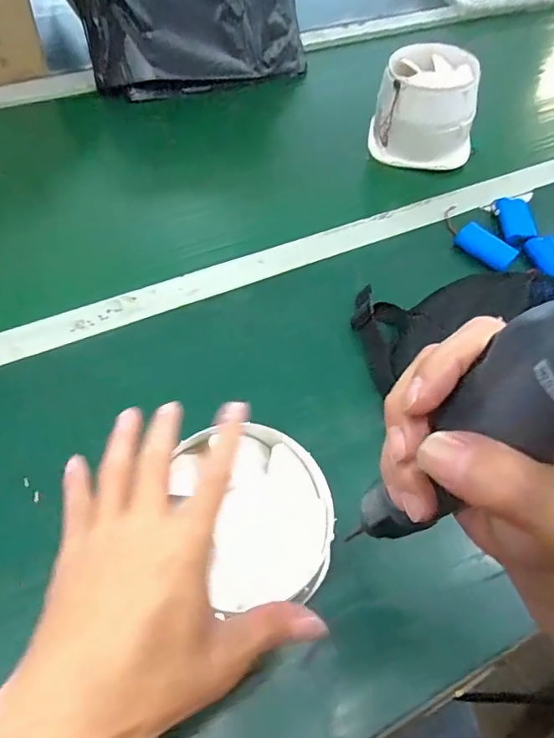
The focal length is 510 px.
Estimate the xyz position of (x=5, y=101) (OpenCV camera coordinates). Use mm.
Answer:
(-379, -373, 708)

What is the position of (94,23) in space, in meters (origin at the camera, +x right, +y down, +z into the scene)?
(-0.246, -0.466, 0.682)

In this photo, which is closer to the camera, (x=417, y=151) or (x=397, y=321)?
(x=397, y=321)

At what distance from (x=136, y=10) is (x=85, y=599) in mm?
743

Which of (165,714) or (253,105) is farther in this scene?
(253,105)

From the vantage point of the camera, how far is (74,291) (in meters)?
0.865

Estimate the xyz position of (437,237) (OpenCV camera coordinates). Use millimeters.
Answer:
(191, -157, 604)

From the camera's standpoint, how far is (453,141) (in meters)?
0.645

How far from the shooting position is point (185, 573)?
22.2cm

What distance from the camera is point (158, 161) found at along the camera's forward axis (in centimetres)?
78.0

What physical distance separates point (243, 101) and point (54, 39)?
43.5cm

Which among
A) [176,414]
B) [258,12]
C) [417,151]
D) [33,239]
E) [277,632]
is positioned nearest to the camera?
[277,632]

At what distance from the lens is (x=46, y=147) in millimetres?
752

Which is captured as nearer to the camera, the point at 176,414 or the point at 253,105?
the point at 176,414

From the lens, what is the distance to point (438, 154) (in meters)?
0.654

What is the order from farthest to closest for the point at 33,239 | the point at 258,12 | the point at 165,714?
the point at 33,239 → the point at 258,12 → the point at 165,714

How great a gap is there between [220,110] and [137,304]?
0.421 m

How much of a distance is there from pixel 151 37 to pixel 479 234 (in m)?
0.516

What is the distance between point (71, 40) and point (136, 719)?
43.56 inches

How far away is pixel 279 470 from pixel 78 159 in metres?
0.656

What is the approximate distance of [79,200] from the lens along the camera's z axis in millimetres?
803

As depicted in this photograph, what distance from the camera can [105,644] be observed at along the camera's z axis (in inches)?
7.73

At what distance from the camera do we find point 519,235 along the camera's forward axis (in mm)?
585
